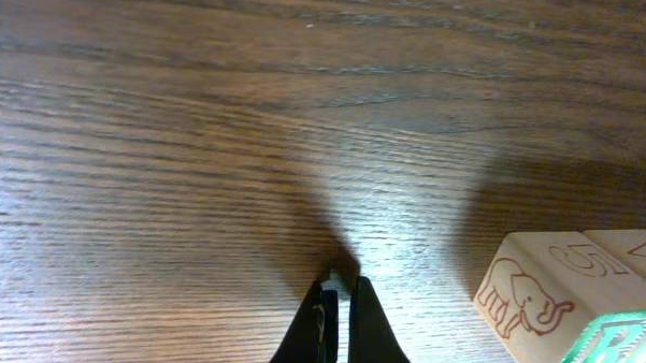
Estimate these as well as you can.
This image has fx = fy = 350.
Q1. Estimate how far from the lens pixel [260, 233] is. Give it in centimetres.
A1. approx. 8.3 cm

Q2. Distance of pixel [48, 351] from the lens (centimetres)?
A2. approx. 8.6 cm

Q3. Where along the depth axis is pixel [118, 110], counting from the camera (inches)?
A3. approx. 2.5 in

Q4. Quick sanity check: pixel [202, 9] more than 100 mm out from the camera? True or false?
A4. false

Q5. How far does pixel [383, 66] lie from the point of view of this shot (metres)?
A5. approx. 0.070 m

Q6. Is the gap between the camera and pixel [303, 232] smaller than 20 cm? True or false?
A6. true

